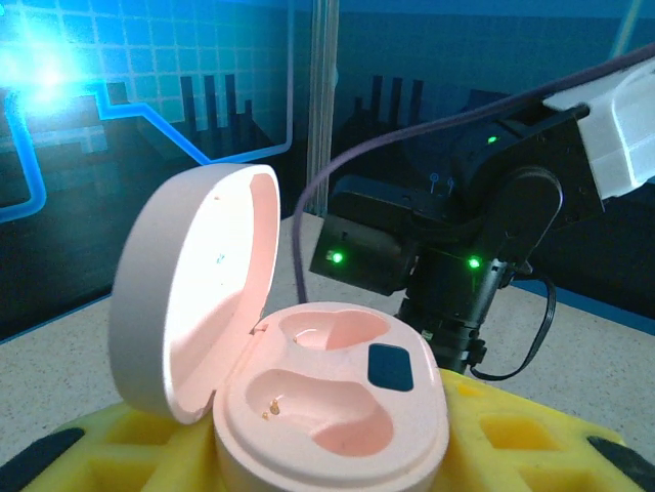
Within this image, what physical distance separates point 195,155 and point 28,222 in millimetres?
263

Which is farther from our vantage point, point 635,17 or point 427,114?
point 427,114

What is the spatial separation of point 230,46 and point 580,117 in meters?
0.601

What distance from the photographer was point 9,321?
519mm

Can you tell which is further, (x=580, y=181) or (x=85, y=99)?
(x=85, y=99)

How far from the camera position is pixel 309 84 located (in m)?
0.831

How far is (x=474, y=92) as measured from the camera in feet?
2.210

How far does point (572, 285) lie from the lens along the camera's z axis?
67.8 centimetres

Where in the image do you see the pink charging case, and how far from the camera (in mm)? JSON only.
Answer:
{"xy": [328, 401], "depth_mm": 70}

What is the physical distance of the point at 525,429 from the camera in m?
0.066

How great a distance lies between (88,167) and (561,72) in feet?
2.281

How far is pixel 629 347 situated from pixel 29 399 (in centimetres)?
74.8

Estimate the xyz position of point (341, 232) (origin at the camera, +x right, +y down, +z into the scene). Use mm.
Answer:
(9, -8, 247)

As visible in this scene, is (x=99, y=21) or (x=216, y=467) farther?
(x=99, y=21)

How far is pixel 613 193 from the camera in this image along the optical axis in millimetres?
209

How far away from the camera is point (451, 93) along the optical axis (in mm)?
697

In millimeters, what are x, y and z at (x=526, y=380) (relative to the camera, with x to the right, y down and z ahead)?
(242, 165, 481)

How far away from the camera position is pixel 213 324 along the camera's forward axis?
90mm
